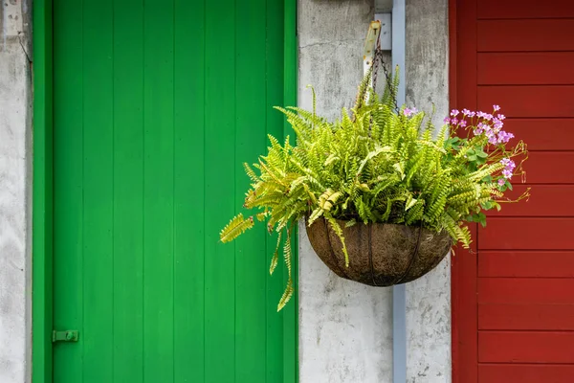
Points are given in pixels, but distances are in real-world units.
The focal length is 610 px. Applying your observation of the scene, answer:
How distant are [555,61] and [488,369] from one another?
153cm

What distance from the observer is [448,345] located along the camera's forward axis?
2.90 m

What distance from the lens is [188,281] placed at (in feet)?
10.2

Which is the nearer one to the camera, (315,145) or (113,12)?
(315,145)

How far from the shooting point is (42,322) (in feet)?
9.74

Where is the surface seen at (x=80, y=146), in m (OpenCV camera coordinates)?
(-1.05, -0.23, 3.11)

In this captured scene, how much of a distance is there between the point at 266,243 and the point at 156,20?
1268mm

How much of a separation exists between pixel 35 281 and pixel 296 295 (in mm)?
1264

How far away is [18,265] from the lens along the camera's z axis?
2922mm

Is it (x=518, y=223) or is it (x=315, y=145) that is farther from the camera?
(x=518, y=223)

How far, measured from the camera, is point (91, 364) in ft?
10.2

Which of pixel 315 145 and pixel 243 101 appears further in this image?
pixel 243 101

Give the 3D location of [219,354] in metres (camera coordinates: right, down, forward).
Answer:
(-0.34, 0.83, 3.10)

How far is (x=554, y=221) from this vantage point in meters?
2.97

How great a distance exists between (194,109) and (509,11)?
1.63 meters

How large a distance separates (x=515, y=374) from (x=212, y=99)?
2.02 m

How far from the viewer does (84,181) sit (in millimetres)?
3107

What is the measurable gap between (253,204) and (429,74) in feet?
3.71

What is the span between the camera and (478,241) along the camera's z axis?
2.98 metres

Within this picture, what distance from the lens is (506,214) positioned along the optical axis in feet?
9.76

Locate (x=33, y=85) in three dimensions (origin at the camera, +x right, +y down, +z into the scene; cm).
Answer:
(-124, -52, 300)
